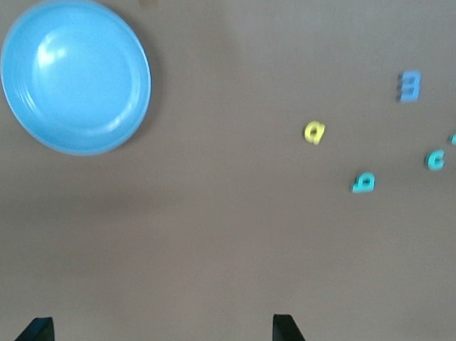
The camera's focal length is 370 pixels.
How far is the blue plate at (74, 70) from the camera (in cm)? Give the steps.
True span: about 19.6 cm
Edges: (4, 94), (146, 58)
Span in pixels = sqrt((146 - 4)^2 + (94 - 58)^2) = 146 px
Depth = focal length * true span / span in pixels = 370 * 19.6 / 146 = 49.7 cm
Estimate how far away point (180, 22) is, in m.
0.481
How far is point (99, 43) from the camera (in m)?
0.487
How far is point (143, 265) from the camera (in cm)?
60.3
